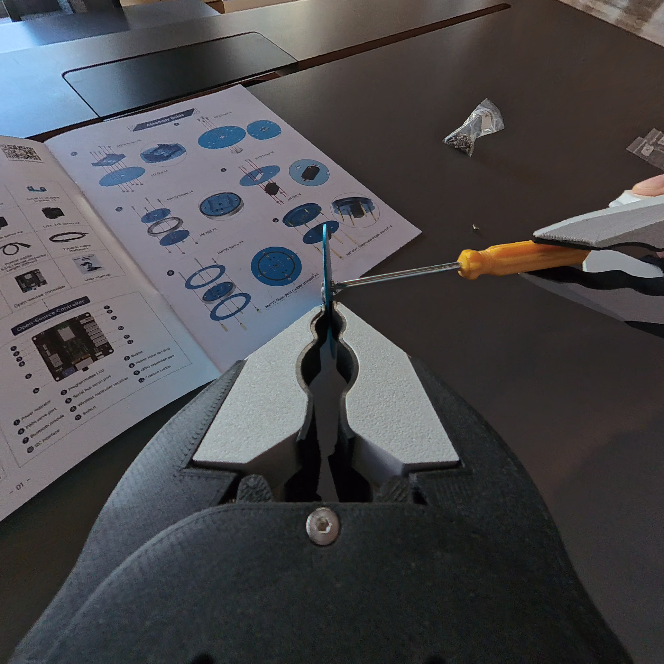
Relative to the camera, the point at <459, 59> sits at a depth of 428mm.
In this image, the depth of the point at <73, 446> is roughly 144mm.
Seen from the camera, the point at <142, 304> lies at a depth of 191mm.
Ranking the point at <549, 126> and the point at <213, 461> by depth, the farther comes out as the point at <549, 126>.
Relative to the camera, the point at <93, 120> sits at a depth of 277mm.
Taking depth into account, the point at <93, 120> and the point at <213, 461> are 383mm apart.
